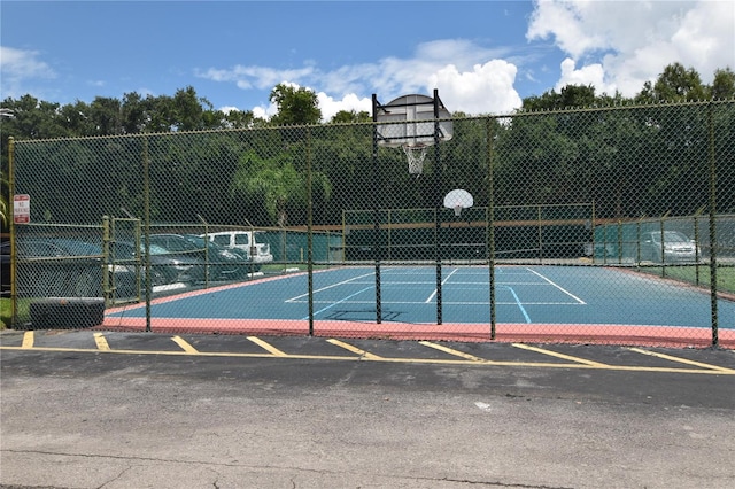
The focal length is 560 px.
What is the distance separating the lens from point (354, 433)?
4.41 metres

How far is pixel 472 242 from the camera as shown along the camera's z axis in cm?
2495

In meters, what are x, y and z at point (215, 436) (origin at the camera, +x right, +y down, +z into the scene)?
(-1.18, 1.50, 4.38)

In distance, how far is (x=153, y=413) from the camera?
195 inches

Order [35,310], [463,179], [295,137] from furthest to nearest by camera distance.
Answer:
[295,137] → [463,179] → [35,310]

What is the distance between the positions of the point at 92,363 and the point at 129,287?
619cm

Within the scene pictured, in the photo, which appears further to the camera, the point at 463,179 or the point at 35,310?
the point at 463,179

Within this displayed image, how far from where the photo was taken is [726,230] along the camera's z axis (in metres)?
13.9

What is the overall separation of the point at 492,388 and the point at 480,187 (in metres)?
18.0

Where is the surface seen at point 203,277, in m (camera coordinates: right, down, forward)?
(-4.64, 0.93, 15.94)

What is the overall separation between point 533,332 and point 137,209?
27.2m

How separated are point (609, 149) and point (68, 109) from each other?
6449cm

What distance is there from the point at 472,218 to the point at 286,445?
73.1 ft

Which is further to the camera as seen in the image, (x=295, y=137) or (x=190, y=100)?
(x=190, y=100)

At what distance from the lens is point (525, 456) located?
3.90 metres

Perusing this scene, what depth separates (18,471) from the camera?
3.81 meters

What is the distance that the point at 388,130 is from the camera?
34.7ft

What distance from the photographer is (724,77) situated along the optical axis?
157 ft

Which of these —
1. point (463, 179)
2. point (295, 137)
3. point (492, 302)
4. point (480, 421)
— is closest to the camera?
point (480, 421)

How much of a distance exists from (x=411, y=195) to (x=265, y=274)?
26.6 ft

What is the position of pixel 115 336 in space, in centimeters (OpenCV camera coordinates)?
(-390, 143, 869)

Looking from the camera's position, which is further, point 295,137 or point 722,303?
point 295,137

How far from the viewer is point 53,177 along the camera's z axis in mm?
23625
